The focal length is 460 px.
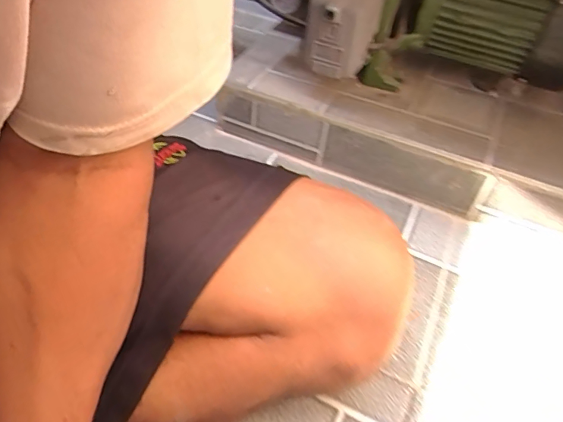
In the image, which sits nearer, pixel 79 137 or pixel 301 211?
pixel 79 137

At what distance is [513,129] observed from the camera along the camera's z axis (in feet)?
2.254

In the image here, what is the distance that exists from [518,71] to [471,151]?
136 millimetres

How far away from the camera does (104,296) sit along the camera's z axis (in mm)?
270

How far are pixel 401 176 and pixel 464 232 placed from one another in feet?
0.319

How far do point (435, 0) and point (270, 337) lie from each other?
453 mm

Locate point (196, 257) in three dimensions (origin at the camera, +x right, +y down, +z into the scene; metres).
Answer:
(-0.057, 0.031, 0.307)

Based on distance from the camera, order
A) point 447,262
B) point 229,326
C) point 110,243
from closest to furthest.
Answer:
point 110,243 < point 229,326 < point 447,262

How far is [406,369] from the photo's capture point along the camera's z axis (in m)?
0.454

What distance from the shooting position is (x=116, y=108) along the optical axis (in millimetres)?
226

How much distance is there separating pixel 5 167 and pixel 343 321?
0.757ft

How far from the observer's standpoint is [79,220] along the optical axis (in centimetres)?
25.0

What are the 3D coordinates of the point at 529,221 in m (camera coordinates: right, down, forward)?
(0.285, 0.011, 0.558)

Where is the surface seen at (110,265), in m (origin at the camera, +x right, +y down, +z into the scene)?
(-0.100, 0.032, 0.267)

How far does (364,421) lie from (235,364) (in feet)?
0.536

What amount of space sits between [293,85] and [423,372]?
0.368 metres

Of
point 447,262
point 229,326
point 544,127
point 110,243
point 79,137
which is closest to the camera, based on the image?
point 79,137

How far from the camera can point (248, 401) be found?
12.81 inches

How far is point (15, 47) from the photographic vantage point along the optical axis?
0.178 meters

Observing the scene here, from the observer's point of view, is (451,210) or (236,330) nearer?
(236,330)

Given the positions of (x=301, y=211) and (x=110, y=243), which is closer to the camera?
(x=110, y=243)

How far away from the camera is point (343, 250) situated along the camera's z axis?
0.315 m

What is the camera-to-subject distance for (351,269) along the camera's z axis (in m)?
0.311
